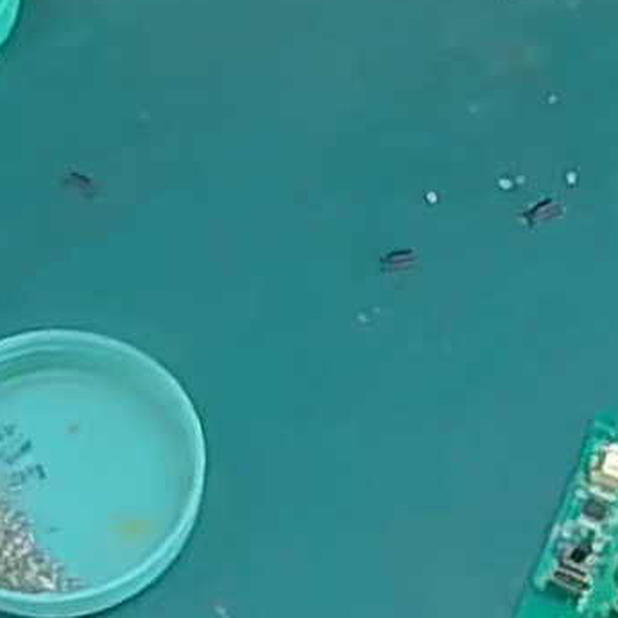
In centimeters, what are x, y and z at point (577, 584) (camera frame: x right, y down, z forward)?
(5.8, 6.0, 28.5)

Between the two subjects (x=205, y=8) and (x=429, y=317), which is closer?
(x=429, y=317)

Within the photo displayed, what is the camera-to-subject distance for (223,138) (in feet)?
1.145

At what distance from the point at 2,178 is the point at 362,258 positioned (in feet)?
0.313

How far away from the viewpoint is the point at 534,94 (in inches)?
14.53

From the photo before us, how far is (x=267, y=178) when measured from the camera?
0.343 m

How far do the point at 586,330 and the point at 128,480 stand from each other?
0.119m

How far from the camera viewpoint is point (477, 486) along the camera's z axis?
29.8cm

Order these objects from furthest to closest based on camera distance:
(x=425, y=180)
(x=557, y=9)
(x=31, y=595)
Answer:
(x=557, y=9) > (x=425, y=180) > (x=31, y=595)

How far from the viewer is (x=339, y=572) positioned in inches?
11.13

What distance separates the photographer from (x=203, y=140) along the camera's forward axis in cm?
34.9

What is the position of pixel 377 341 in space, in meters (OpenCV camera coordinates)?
(0.016, 0.008, 0.317)

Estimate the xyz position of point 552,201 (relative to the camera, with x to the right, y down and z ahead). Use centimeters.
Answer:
(6.2, -2.7, 34.6)

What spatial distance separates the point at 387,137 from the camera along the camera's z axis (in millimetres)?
354

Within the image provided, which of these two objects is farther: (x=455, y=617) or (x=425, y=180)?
(x=425, y=180)

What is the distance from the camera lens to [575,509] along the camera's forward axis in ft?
0.973

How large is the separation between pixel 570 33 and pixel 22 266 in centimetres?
17.2

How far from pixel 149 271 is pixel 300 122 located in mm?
64

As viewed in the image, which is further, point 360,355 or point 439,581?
point 360,355

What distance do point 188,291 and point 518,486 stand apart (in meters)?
0.091

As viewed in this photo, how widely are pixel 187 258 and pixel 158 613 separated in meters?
0.094

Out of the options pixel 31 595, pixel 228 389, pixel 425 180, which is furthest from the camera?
pixel 425 180

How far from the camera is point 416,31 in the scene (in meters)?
0.378
